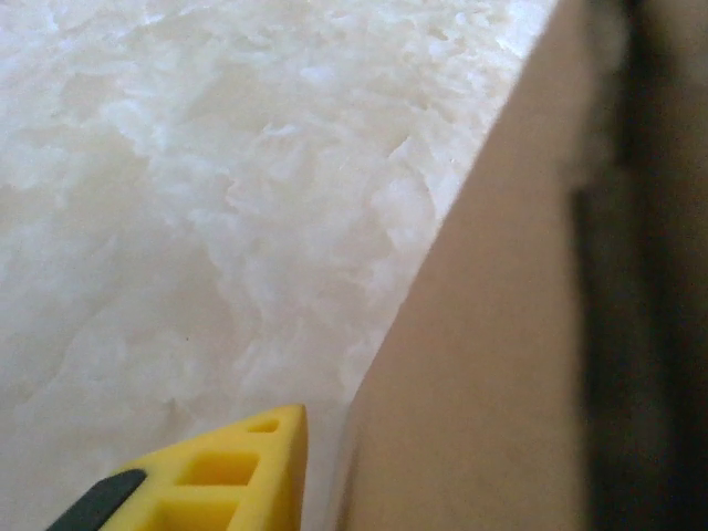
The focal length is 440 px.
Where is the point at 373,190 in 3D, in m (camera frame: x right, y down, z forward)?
(0.013, -0.038, 0.210)

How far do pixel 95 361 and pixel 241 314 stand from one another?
55 millimetres

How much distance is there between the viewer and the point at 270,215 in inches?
7.78

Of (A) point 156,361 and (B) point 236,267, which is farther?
(B) point 236,267

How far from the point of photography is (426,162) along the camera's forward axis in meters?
0.223

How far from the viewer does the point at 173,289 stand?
0.576 ft

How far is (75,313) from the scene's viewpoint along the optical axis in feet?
0.548

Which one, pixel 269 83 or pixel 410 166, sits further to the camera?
pixel 269 83

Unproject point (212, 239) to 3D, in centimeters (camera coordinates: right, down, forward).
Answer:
(-5.8, -1.3, 18.9)

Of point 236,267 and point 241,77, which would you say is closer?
point 236,267

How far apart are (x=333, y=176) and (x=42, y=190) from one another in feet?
0.433

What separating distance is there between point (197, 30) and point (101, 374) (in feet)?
0.684

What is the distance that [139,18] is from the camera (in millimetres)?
260

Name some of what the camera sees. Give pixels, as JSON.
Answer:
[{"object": "cardboard", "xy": [509, 366]}]

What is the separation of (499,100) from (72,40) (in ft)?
0.812

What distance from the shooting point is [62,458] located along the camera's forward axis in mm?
143

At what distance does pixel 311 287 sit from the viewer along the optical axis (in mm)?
182

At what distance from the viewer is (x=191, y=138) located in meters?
0.216
